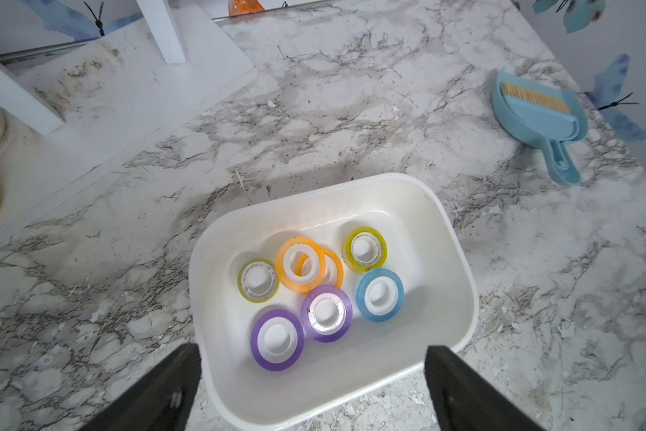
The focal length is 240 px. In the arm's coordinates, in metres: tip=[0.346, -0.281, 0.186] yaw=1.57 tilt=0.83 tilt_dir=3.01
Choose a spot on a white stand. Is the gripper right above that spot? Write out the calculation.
White stand: pixel (156, 23)
Where the gripper would land: (288, 330)
Error right in the picture ≈ -0.153 m
Error up in the picture ≈ 0.286 m
Picture right, in the arm's axes = (cos(yaw), sin(yaw)) = (cos(1.57), sin(1.57)) = (0.001, 1.000)
Picture up, in the arm's axes = (-sin(yaw), cos(yaw)) = (-1.000, 0.001)
Move = error right * picture right + error up * picture up = -0.153 * (0.001, 1.000) + 0.286 * (-1.000, 0.001) = (-0.286, -0.153) m
New position = tip + move = (0.346, -0.281) + (-0.286, -0.153) = (0.060, -0.434) m
Distance to move = sqrt((-0.286)^2 + (-0.153)^2) = 0.324 m
Lined up (within 0.02 m)? 0.324 >= 0.02, so no
